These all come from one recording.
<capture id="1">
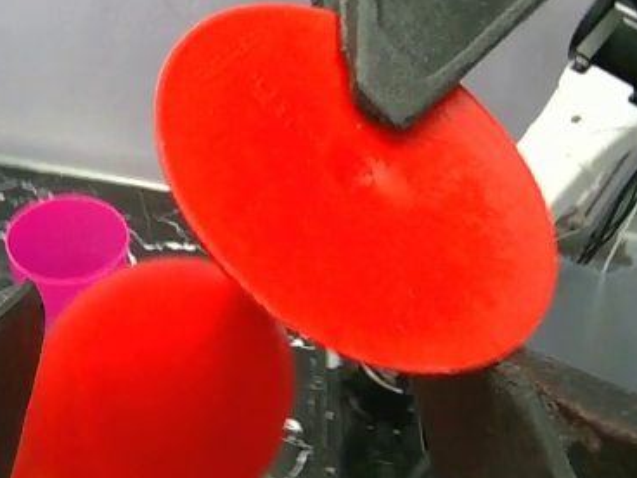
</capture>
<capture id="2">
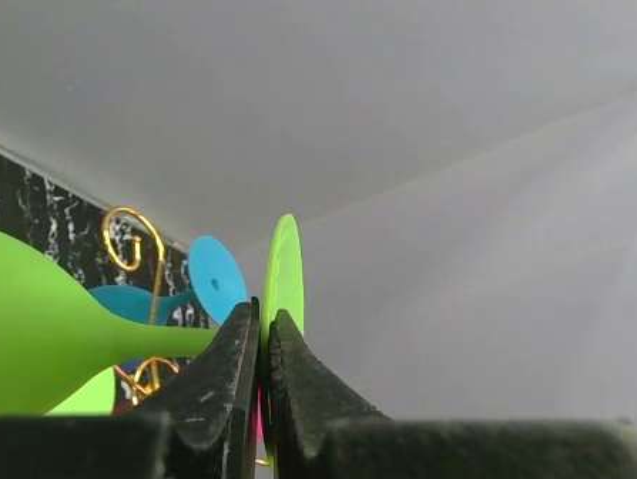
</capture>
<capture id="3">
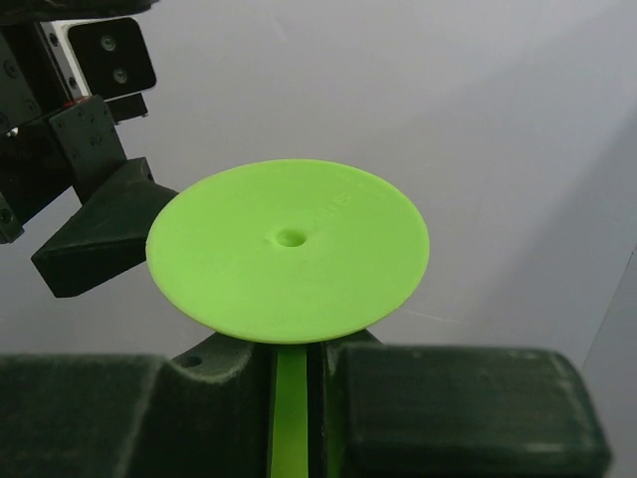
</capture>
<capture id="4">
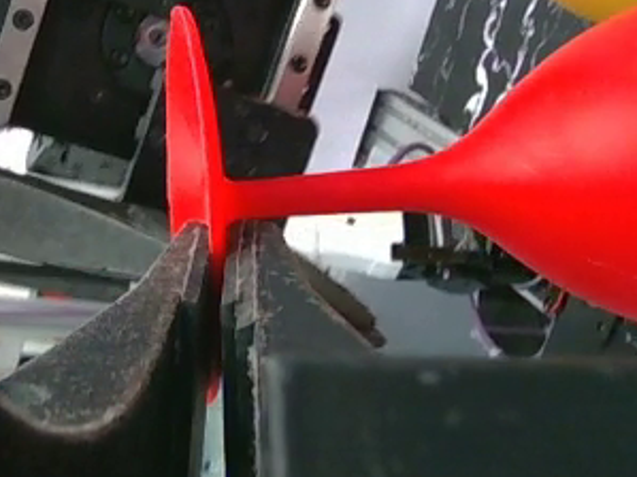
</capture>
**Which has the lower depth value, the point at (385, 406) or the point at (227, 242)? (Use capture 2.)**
point at (385, 406)

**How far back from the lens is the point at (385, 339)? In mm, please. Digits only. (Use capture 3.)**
612

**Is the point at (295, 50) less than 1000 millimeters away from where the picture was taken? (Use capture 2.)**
Yes.

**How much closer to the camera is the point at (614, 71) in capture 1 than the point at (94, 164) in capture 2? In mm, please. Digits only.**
358

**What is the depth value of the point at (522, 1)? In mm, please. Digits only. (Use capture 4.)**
741

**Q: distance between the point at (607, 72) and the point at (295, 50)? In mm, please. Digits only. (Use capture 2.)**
498

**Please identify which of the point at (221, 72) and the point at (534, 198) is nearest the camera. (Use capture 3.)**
point at (221, 72)

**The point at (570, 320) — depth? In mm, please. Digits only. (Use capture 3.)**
655

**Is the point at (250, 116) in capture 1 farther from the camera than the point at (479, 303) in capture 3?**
No.

